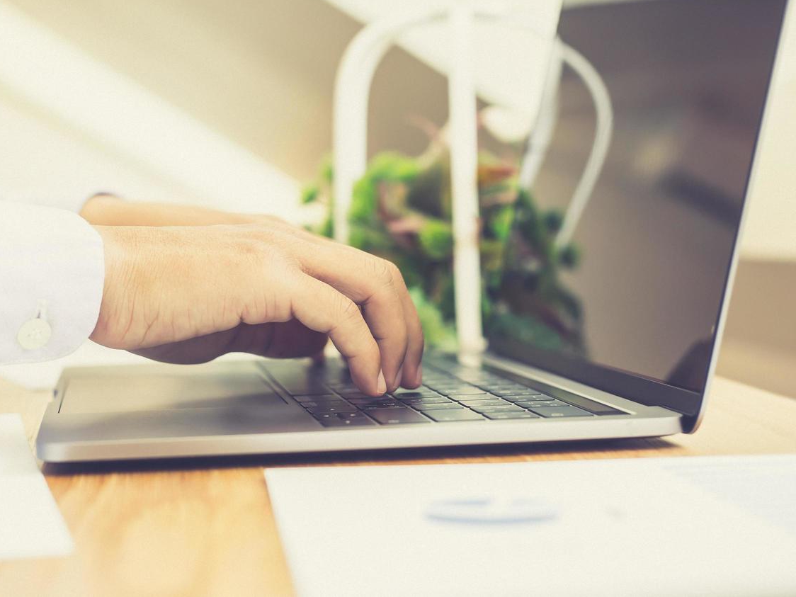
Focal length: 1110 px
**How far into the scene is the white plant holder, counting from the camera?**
31.1 in

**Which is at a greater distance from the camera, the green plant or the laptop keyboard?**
the green plant

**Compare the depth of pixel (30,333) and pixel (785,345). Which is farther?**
pixel (785,345)

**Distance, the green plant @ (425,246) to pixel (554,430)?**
14.5 in

